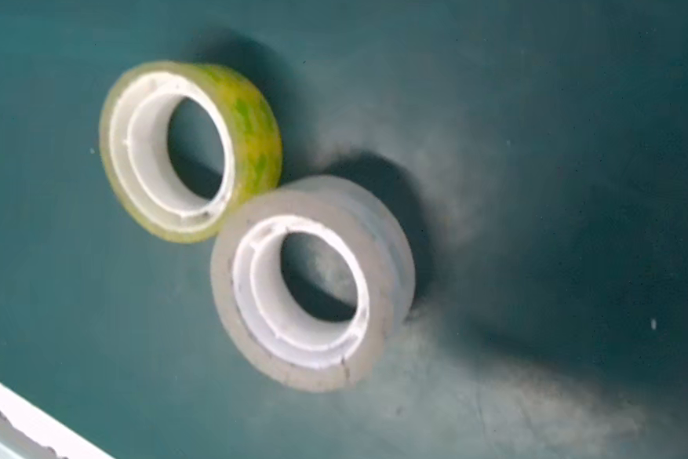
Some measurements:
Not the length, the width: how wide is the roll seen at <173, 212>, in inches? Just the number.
1.7
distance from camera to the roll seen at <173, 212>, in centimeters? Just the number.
13.3
